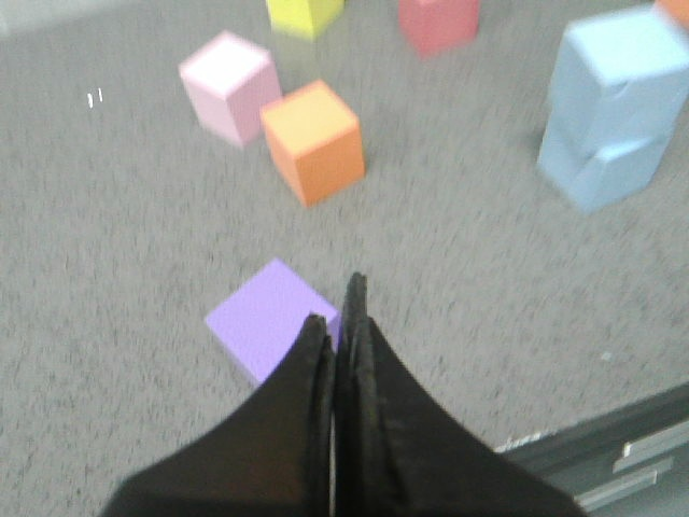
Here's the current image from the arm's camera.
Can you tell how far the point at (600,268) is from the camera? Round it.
Around 38 centimetres.

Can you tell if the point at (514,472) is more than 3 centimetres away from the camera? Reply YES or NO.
YES.

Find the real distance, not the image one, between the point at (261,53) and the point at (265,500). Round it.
Around 47 centimetres.

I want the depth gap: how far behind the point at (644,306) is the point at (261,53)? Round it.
Around 12 centimetres.

